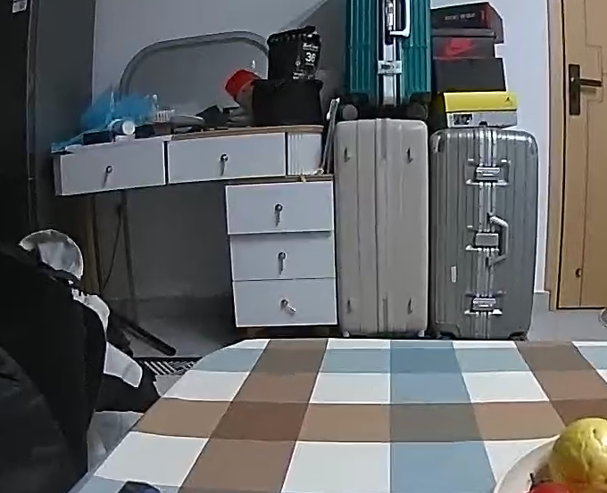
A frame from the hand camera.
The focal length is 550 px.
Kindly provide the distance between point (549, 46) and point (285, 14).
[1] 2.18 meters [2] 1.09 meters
2
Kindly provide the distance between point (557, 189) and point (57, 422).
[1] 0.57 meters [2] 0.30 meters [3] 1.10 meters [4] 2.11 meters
4
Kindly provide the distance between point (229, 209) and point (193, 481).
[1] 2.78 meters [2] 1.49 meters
2
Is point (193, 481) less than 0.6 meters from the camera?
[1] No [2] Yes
2
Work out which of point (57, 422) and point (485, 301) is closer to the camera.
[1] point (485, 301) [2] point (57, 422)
2
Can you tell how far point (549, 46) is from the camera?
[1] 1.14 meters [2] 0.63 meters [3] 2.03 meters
3
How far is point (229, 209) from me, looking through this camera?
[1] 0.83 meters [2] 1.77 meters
2
